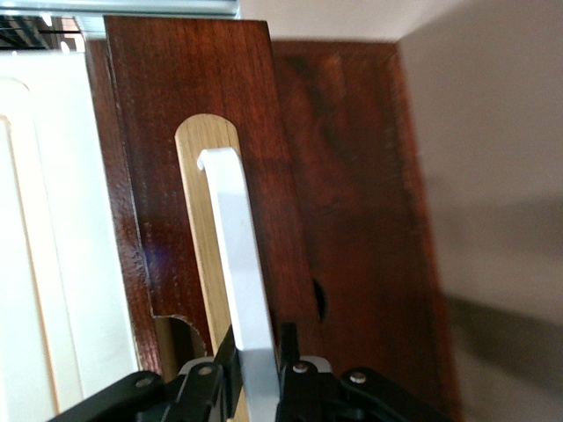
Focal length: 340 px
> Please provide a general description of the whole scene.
Black gripper fingers reach in from the bottom edge on either side of a long white bar, which lies in front of a light tan wooden strip with a rounded end. Behind these are dark reddish-brown wooden panels, one of which has a curved cutout. A white panel stands on the left, and a plain, partly shadowed pale surface is on the right.
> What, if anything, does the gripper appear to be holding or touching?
A white bar.
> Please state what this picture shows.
The picture shows black gripper fingers around a white bar in front of dark reddish-brown wooden panels.
> nearer the camera? the white bar handle located at (236,265) or the tan wood strip located at (198,229)
The white bar handle
